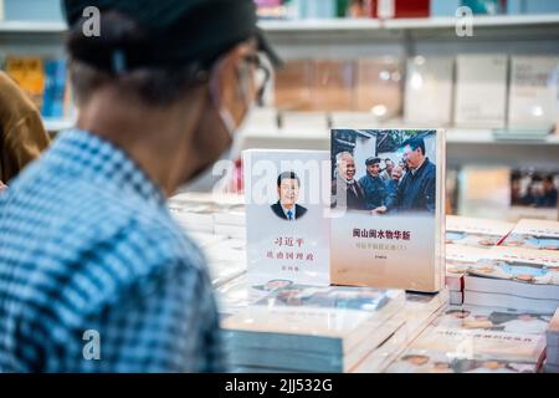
[request] From the camera, how far is the book with group photo cover at (477, 342) (m)? Answer in a sentence.
[reply] As far as I can tell, the book with group photo cover at (477, 342) is 1.68 meters from the camera.
[request] For the log: distance between the white face mask at (230, 118) and the book with group photo cover at (477, 342) (m)? Answer in a sentence.
[reply] The distance separating the white face mask at (230, 118) and the book with group photo cover at (477, 342) is roughly 0.53 meters.
[request] What's the overall length of the book with portrait cover at (312, 327) (m)? Answer in a sentence.
[reply] The real-world length of the book with portrait cover at (312, 327) comes to approximately 0.21 meters.
